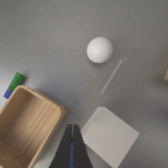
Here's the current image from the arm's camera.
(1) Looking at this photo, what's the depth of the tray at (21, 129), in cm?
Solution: 16.6 cm
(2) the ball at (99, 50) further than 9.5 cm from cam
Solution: yes
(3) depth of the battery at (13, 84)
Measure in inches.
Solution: 6.8 in
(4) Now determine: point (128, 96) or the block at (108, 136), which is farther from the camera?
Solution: point (128, 96)
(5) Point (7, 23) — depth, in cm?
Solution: 21.7 cm
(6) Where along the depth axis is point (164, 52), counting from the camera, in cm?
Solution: 20.7 cm
